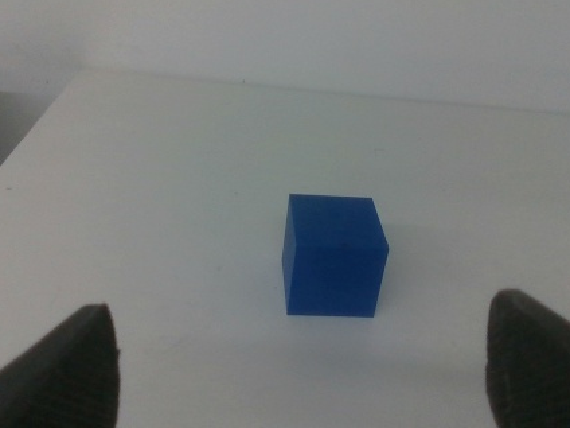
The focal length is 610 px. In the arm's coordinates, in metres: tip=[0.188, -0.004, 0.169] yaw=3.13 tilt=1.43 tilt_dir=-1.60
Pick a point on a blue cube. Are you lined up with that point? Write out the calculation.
Blue cube: at (336, 248)
Spot straight below the gripper: below the image
Offset right in the image ≈ 0.030 m
Offset up in the image ≈ 0.168 m
Image right, in the arm's axes = (cos(yaw), sin(yaw)) = (cos(3.13), sin(3.13)) = (-1.000, 0.012)
Image up, in the arm's axes = (-sin(yaw), cos(yaw)) = (-0.012, -1.000)
Move = offset right × image right + offset up × image up = 0.030 × (-1.000, 0.012) + 0.168 × (-0.012, -1.000) = (-0.032, -0.168) m
Target = tip + move = (0.188, -0.004) + (-0.032, -0.168) = (0.156, -0.172) m
Length of the move = √((-0.032)² + (-0.168)²) = 0.171 m
Lined up (within 0.02 m)? 0.171 ≥ 0.02, so no
